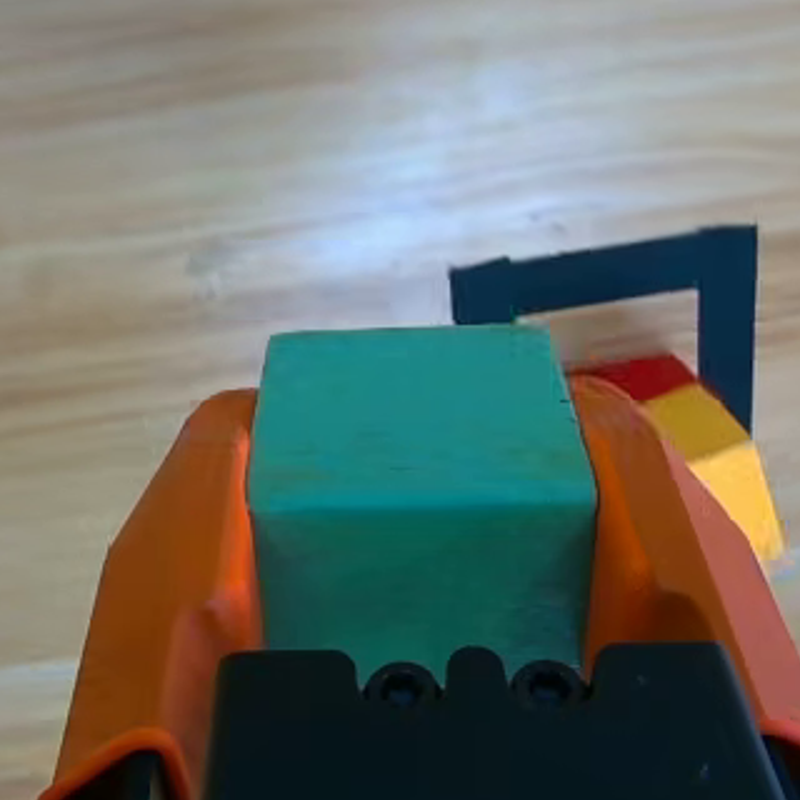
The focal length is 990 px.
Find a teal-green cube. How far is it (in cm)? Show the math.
Position in the image: (418, 491)
Opposite edges: (251, 508), (596, 496)
Size in the image = sqrt((596 - 251)**2 + (508 - 496)**2) = 345 px
Physical size ~ 3.9 cm
Depth = focal length * physical size / size in the image = 990 * 3.9 / 345 = 11.2 cm
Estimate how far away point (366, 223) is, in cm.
31.4
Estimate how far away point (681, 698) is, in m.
0.074
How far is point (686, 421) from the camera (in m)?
0.281
